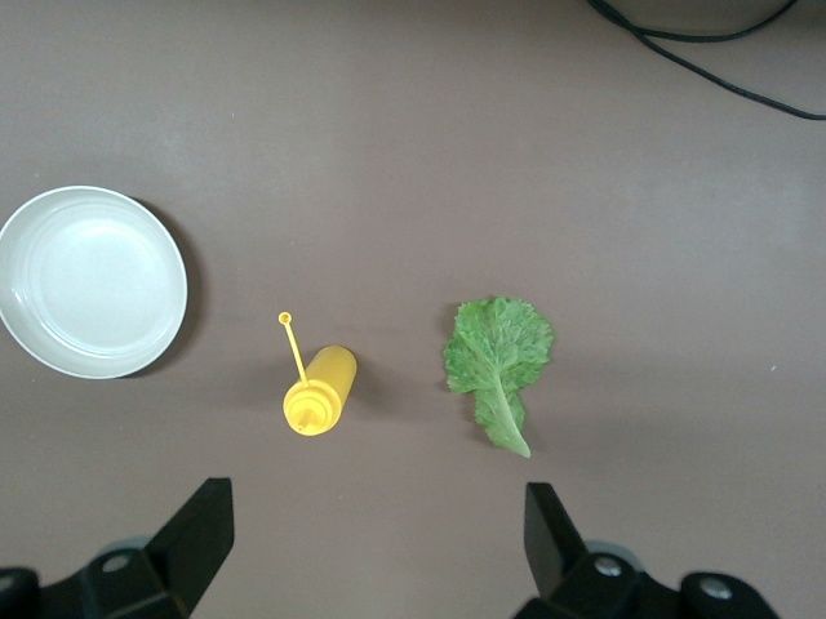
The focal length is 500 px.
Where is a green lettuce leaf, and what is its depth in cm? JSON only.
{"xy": [497, 348], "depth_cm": 52.8}
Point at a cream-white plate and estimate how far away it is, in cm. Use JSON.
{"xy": [93, 274], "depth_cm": 52.5}
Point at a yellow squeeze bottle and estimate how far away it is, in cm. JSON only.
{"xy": [314, 400], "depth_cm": 39.6}
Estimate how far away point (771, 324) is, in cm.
54.9
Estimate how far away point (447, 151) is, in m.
0.518
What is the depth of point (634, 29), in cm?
49.9
